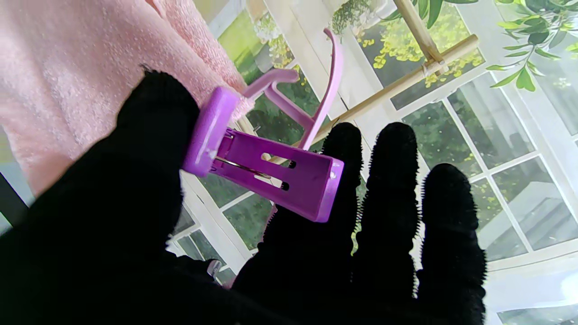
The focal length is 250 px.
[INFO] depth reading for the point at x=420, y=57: 472 mm
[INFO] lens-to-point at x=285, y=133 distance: 639 mm
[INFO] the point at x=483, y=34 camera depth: 431 mm
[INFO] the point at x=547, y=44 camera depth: 405 mm
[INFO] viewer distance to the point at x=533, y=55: 415 mm
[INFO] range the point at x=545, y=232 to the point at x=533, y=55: 319 mm
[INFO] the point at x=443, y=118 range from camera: 486 mm
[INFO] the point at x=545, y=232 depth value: 446 mm
